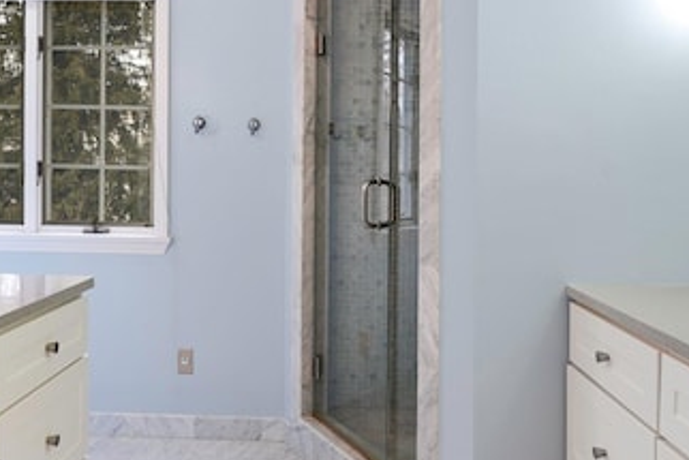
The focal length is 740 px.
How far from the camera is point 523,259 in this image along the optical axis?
1.92 metres

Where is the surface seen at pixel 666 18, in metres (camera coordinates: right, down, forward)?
(0.82, -0.54, 1.90)

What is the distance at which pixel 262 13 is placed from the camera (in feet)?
10.1

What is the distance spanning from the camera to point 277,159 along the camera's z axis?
3112 mm

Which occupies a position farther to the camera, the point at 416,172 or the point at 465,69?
the point at 416,172

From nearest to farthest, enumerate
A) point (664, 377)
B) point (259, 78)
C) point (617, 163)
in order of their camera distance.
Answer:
point (664, 377)
point (617, 163)
point (259, 78)

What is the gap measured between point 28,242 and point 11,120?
0.54 metres

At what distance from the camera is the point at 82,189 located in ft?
10.5

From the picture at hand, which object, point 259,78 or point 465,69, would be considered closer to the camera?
point 465,69

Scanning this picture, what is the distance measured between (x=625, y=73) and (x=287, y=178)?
153cm

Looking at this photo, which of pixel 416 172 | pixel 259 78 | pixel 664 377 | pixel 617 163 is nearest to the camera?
pixel 664 377

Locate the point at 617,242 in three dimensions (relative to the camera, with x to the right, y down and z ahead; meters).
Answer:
(0.70, 0.03, 1.93)

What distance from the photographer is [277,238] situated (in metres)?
3.14

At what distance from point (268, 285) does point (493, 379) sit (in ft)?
4.63

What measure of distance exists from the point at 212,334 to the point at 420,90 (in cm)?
156

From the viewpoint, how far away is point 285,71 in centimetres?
307

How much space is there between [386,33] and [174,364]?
5.43 ft

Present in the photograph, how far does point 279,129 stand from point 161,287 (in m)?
0.84

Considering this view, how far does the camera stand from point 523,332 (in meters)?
1.93

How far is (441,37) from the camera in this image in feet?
6.64

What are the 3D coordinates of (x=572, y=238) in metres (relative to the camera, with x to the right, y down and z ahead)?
(0.58, 0.02, 1.93)

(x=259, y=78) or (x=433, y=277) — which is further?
(x=259, y=78)

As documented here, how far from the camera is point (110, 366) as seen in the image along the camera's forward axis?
3.19 m
